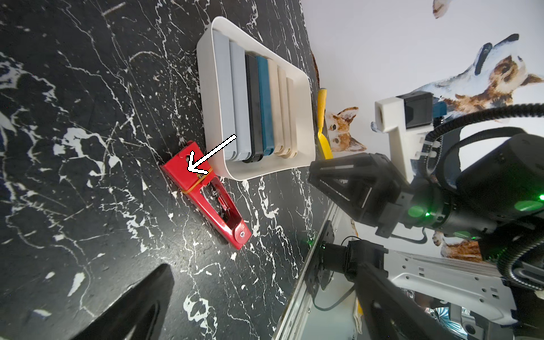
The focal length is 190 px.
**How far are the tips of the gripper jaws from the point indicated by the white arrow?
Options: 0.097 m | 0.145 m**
0.145 m

